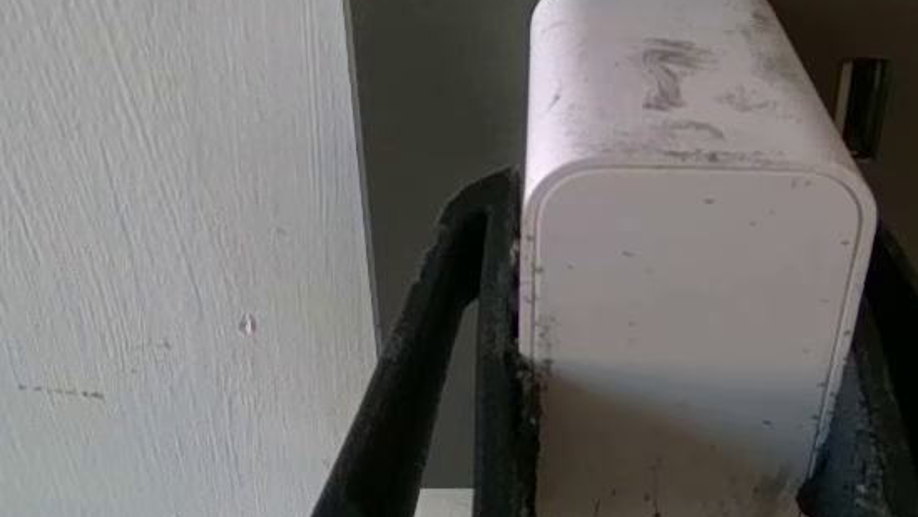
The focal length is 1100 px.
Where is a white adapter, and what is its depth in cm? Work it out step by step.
Pixel: (699, 199)
Opposite edges: (520, 301), (854, 319)
Size in the image = sqrt((854 - 520)^2 + (319 - 301)^2) = 334 px
Real size ≈ 2.8 cm
Depth = focal length * real size / size in the image = 1100 * 2.8 / 334 = 9.2 cm
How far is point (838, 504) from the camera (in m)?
0.095
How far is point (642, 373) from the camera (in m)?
0.096
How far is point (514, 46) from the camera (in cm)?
12.7
